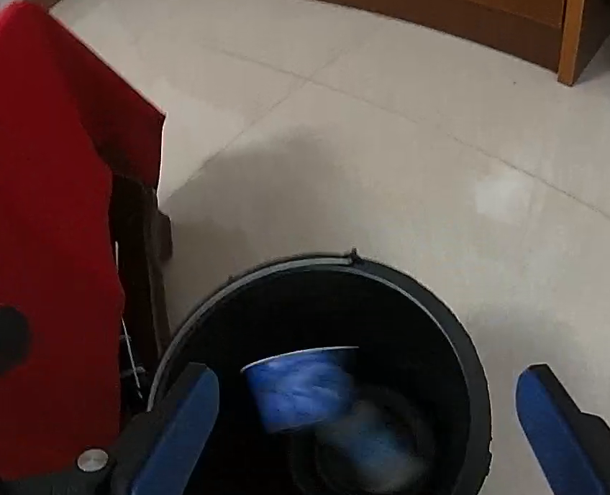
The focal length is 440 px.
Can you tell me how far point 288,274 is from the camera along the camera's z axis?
335 mm

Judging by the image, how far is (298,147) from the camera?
76.8cm

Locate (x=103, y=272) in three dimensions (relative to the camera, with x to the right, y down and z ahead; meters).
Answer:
(-0.204, 0.025, 0.415)

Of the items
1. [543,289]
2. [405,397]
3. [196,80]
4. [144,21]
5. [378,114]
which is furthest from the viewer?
[144,21]

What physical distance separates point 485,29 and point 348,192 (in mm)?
458

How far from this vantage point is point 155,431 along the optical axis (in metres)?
0.086

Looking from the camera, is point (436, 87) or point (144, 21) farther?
point (144, 21)

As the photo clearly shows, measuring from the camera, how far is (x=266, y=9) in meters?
1.124

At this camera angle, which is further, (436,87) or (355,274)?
(436,87)

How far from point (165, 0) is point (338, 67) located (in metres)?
1.015

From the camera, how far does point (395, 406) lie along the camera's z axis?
44.9 cm

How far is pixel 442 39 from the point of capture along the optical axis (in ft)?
2.747

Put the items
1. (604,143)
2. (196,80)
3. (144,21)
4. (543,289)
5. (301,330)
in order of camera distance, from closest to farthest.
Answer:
(301,330) < (543,289) < (604,143) < (196,80) < (144,21)

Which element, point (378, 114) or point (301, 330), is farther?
point (378, 114)

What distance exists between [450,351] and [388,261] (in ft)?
1.045

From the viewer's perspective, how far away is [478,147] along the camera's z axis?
0.659 m

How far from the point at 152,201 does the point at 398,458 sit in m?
0.502

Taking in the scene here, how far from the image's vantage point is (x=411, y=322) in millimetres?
328

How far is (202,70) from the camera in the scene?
102.9 cm

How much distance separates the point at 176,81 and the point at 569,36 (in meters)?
0.894

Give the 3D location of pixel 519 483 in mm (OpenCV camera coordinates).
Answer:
(229, 265, 396)

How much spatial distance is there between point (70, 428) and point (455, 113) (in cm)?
71.6

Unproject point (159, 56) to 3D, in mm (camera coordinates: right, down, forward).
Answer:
(-440, -552, 1161)
